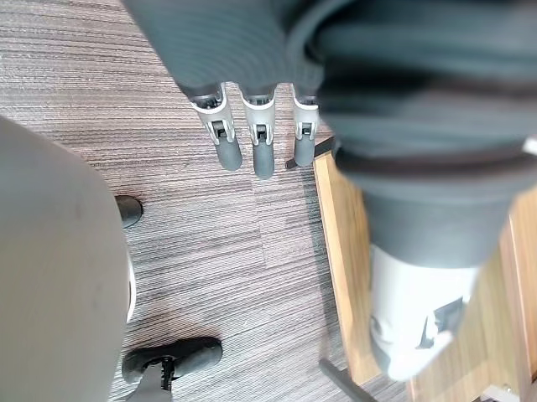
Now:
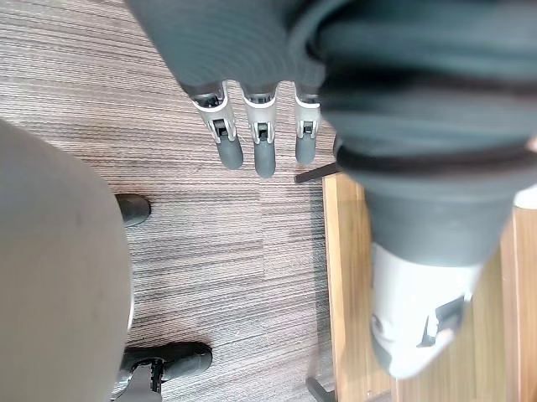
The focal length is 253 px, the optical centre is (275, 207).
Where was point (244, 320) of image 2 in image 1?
[250, 310]
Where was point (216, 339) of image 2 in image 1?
[225, 332]
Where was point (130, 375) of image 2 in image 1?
[141, 375]
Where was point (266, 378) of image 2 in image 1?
[278, 365]
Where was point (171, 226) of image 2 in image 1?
[165, 224]
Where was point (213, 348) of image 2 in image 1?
[222, 341]
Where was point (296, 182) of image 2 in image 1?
[287, 169]
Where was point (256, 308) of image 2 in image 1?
[261, 297]
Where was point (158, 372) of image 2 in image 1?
[168, 369]
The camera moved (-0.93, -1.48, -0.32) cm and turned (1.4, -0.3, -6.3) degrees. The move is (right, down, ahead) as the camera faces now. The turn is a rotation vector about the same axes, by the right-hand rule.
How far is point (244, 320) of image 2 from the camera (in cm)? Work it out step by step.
In image 1: (250, 310)
Lens distortion: small
With the camera's turn undone = (250, 310) rotated by (-1.4, 0.3, 6.3) degrees = (239, 314)
Shift in y = 314 - 320 = -6 px, too small to triangulate
Estimated depth ≈ 58.4 cm
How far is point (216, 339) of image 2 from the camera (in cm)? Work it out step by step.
In image 1: (225, 332)
Lens distortion: small
With the camera's turn undone = (225, 332) rotated by (-1.4, 0.3, 6.3) degrees = (212, 333)
Shift in y = 333 - 339 = -6 px, too small to triangulate
Estimated depth ≈ 55.8 cm
